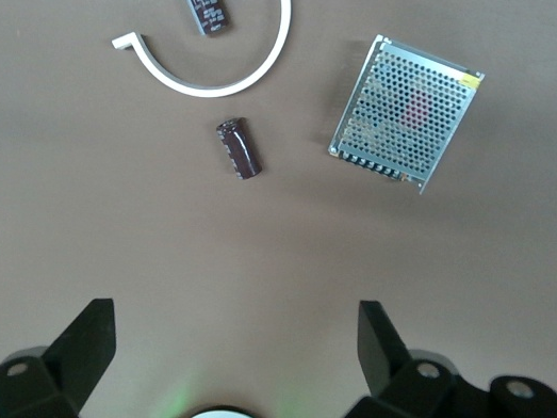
Approaching the white curved strip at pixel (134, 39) to sweep it over to the dark brown electrolytic capacitor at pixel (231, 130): come at it from the left or right, in camera terms?
Answer:
Left.
If the dark brown electrolytic capacitor were pulled directly toward the white curved strip, would it move to the right or left in the image?
Answer:
Left.
